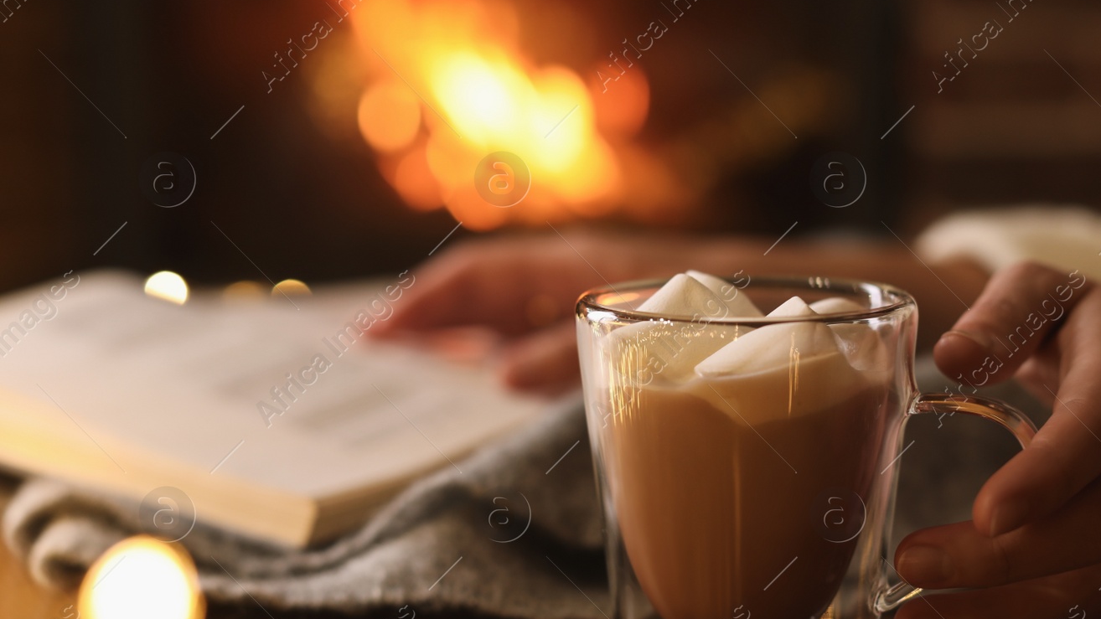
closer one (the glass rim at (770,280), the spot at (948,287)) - The glass rim at (770,280).
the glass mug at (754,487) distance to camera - 40 centimeters.
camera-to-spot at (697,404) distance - 40 centimeters.
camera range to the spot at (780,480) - 40 centimeters.
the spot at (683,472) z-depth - 40 centimeters.
